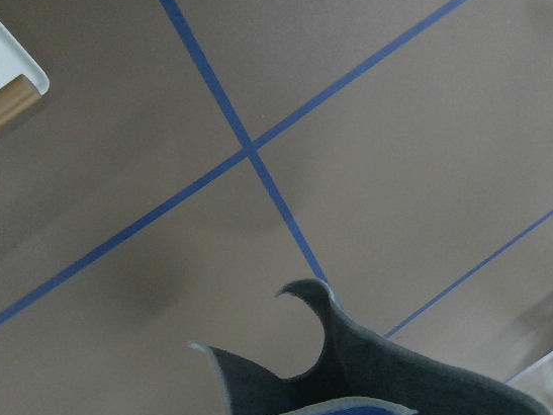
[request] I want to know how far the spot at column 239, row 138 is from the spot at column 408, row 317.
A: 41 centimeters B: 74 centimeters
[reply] A
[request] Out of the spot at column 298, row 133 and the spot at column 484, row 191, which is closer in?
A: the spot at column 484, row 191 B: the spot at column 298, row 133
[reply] B
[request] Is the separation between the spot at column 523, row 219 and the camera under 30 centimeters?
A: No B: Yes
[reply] A
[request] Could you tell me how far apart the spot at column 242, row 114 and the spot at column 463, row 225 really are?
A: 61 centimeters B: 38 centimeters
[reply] B
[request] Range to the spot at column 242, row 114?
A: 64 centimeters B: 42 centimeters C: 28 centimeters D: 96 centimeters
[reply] B
